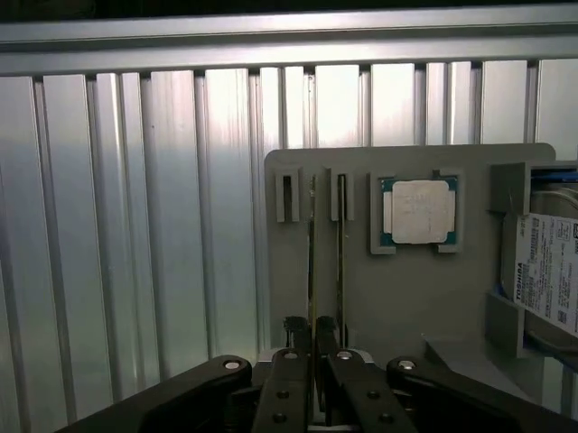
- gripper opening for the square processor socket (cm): 4.8
